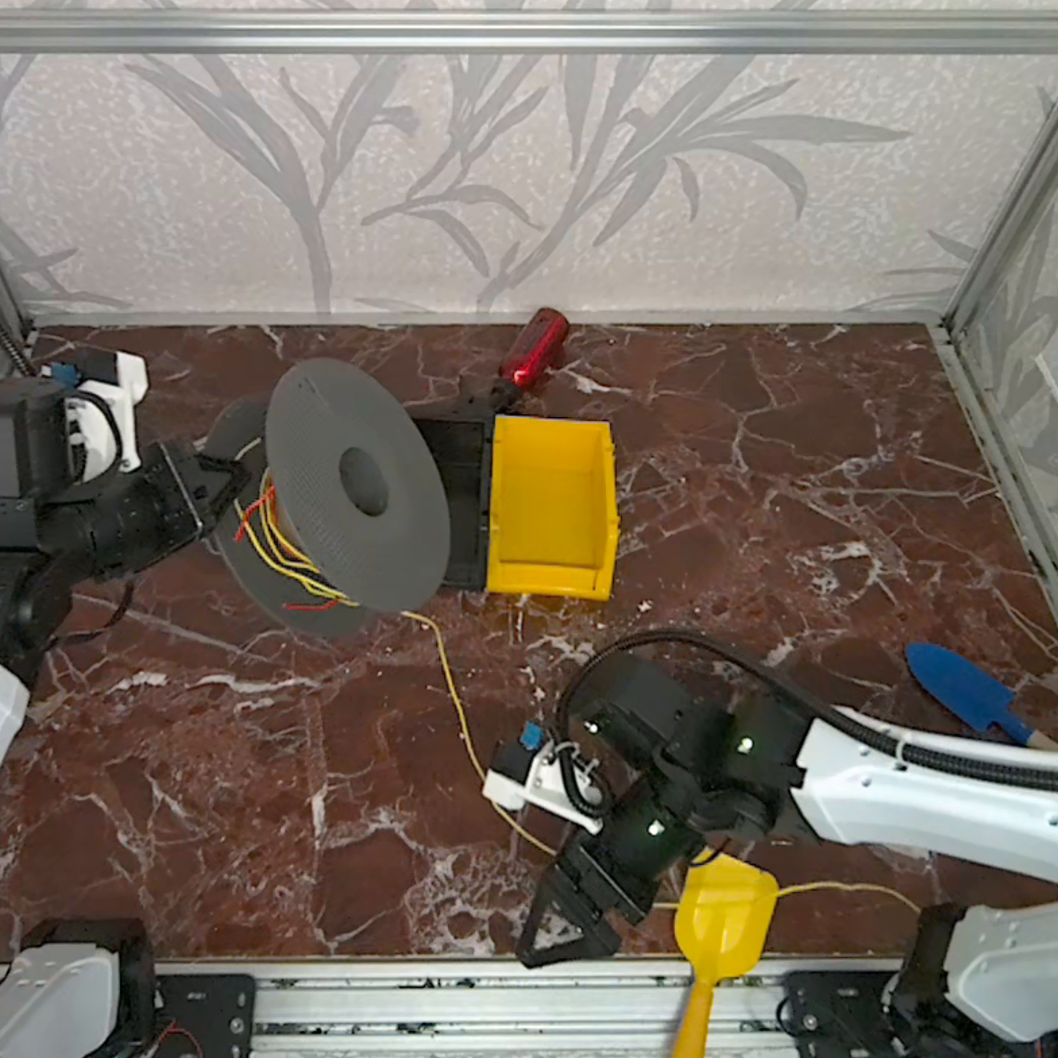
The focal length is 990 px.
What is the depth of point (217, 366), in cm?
119.8
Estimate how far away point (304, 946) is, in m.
0.793
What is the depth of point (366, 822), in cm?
85.4
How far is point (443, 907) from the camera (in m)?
0.813
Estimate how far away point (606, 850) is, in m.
0.688
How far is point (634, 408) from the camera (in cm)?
115.8
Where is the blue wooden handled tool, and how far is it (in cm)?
(973, 695), 92.4 cm
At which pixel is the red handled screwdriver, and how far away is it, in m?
(543, 340), 1.167 m
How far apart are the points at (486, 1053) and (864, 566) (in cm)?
58.1
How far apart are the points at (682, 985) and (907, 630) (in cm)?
40.5
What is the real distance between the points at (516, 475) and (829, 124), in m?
0.510
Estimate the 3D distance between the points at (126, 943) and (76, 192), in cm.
79.5
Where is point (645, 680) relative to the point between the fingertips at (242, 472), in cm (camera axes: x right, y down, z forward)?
28.1, 13.3, -6.8
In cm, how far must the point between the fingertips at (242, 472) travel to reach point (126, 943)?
32.1
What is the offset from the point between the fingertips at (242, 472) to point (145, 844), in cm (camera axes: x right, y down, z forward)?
-10.7, 32.4, 11.9
